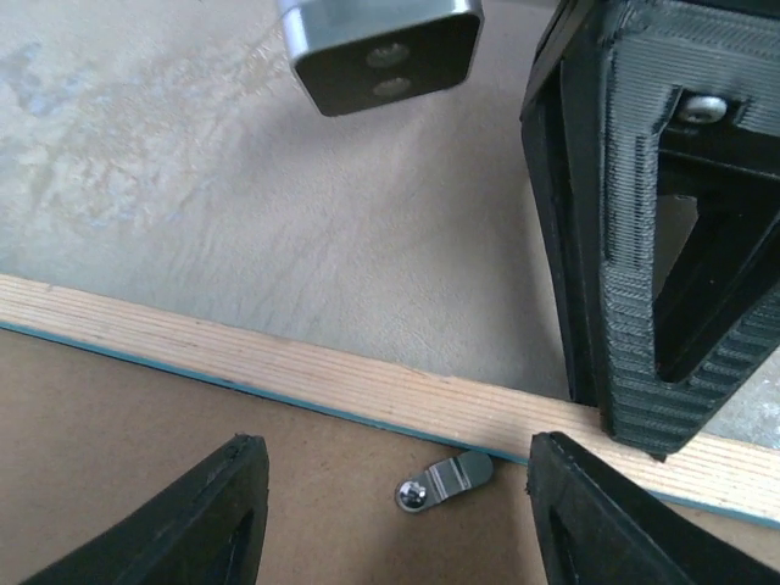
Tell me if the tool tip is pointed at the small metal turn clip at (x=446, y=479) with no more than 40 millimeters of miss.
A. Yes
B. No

A

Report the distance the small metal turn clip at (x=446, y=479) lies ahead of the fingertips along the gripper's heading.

10 millimeters

